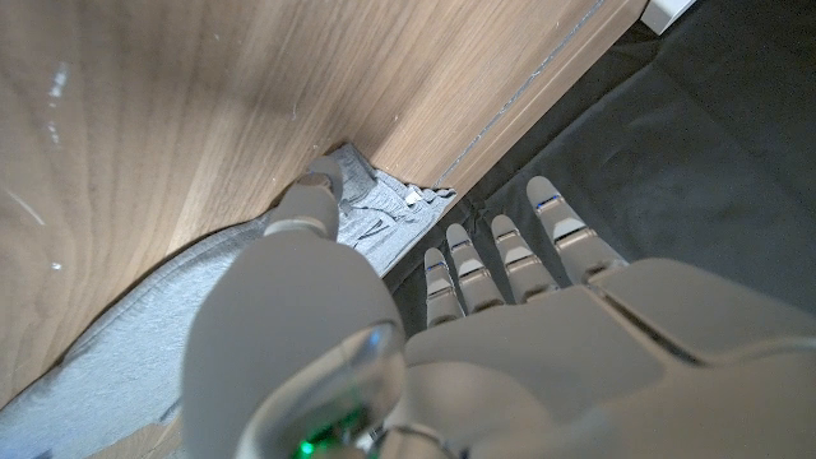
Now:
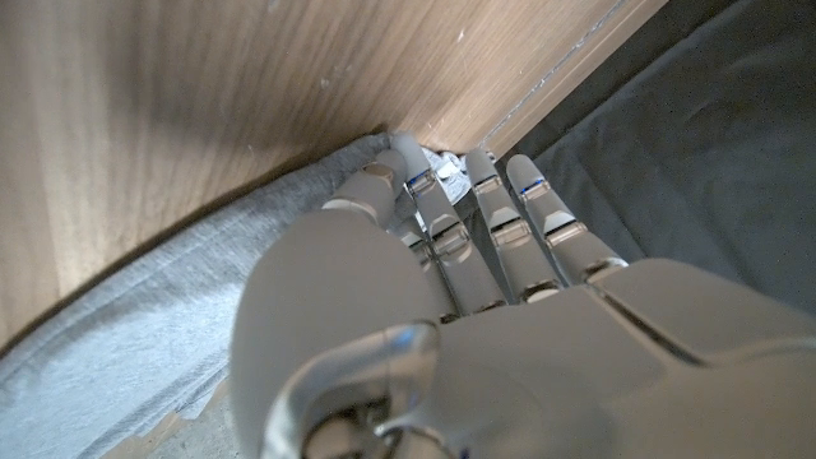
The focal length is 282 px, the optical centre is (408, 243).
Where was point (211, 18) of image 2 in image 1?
[267, 126]
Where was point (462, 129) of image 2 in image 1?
[415, 170]
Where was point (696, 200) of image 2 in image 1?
[619, 226]
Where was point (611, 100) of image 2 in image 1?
[548, 147]
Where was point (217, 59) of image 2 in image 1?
[266, 141]
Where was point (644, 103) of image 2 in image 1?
[572, 151]
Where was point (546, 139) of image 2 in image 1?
[501, 178]
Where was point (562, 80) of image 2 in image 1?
[502, 134]
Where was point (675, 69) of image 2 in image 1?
[591, 125]
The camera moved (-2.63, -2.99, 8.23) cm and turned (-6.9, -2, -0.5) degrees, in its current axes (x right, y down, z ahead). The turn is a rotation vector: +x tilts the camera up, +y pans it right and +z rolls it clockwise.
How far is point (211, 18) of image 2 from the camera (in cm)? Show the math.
In image 1: (267, 126)
Lens distortion: small, but non-square pixels can throw off triangulation
Estimated depth: about 6.1 cm
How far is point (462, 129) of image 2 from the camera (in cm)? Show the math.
In image 1: (415, 170)
Lens distortion: small, but non-square pixels can throw off triangulation
Estimated depth: about 24.9 cm
